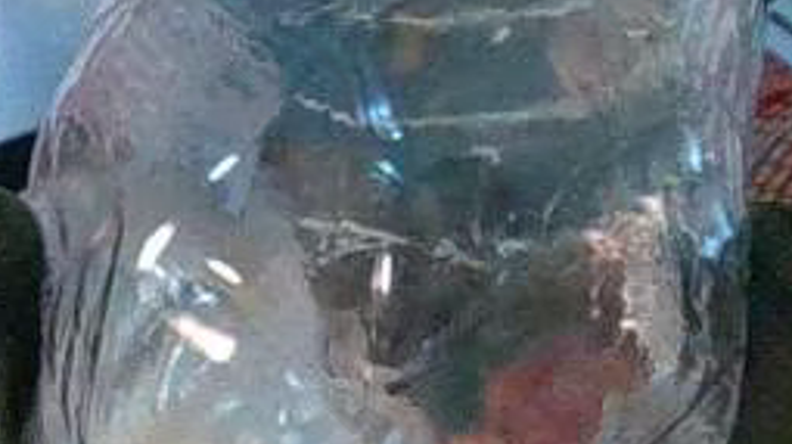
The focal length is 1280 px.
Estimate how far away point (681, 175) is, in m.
0.092
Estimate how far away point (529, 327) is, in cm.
8.6
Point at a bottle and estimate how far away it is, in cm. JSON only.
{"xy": [408, 169], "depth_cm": 8.7}
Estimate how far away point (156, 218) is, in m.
0.092
